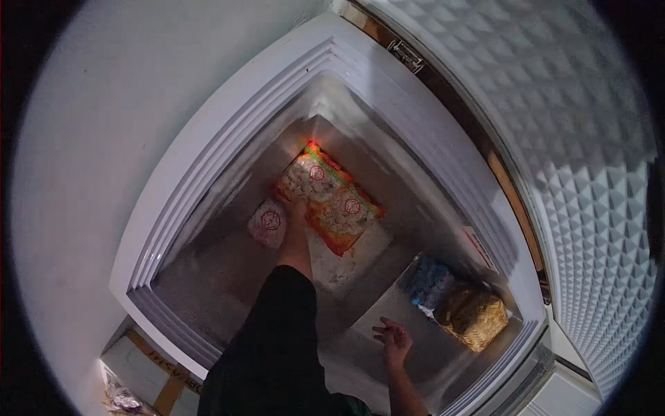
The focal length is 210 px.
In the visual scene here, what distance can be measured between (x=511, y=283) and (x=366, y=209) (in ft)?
1.64

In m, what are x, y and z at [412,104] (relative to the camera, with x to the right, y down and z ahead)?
(0.091, -0.130, 0.223)

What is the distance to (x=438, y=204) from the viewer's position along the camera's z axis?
33.1 cm

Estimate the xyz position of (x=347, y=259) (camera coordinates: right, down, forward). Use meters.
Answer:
(0.048, 0.214, 0.946)

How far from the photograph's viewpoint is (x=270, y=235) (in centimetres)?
79.7

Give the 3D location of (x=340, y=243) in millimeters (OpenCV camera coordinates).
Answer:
(11, 107, 711)

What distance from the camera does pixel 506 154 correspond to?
0.18 m

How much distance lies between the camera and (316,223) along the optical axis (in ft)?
2.32

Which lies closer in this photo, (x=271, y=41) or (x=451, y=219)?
(x=271, y=41)

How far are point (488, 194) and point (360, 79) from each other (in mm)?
233

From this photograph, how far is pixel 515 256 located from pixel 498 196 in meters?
0.14

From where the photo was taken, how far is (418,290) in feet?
2.13

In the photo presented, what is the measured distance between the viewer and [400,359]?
36.2 cm

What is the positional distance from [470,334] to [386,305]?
14.74 inches

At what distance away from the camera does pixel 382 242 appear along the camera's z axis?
0.94m

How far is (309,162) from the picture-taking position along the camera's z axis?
0.65m

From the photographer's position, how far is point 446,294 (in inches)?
21.55

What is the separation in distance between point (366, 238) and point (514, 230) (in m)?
0.70

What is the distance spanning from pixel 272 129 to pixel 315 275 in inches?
31.51
